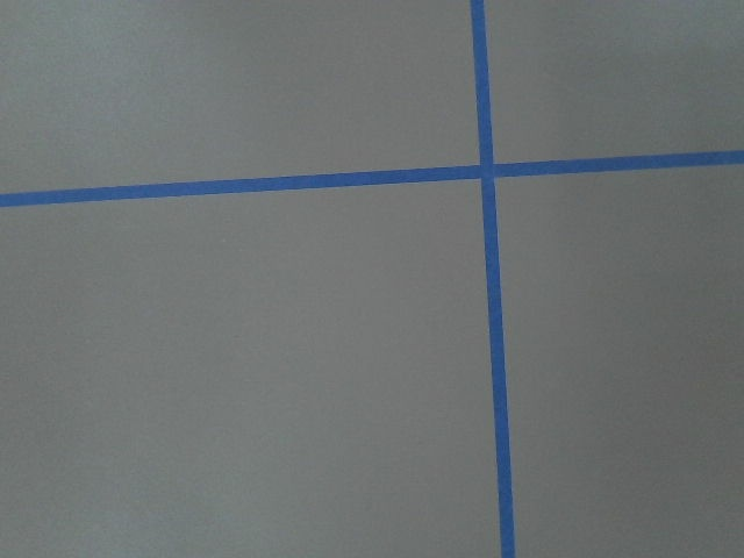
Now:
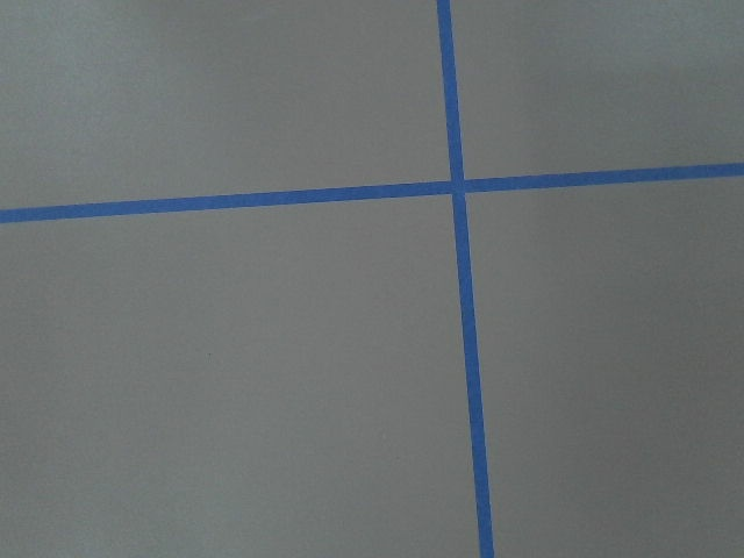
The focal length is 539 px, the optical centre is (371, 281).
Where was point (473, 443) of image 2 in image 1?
[497, 429]
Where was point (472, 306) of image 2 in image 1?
[499, 292]
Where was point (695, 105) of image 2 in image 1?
[734, 89]
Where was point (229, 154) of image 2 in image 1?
[257, 137]
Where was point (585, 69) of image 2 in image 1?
[620, 51]
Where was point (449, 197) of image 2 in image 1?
[478, 181]
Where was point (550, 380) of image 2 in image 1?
[576, 368]
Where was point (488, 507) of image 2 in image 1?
[511, 493]
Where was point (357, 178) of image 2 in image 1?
[385, 162]
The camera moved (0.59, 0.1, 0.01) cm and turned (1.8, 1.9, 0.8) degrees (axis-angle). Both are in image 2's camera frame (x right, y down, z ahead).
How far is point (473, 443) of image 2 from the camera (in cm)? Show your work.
In image 1: (497, 429)
Lens distortion: small
With the camera's turn undone = (497, 429) rotated by (-1.8, -1.9, -0.8) degrees = (482, 445)
Shift in x = 482 - 473 = 9 px, too small to triangulate
Estimated depth: about 39.1 cm
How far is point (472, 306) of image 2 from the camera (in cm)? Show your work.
In image 1: (499, 292)
Lens distortion: small
With the camera's turn undone = (499, 292) rotated by (-1.8, -1.9, -0.8) degrees = (481, 307)
Shift in x = 481 - 472 = 9 px, too small to triangulate
Estimated depth: about 39.7 cm
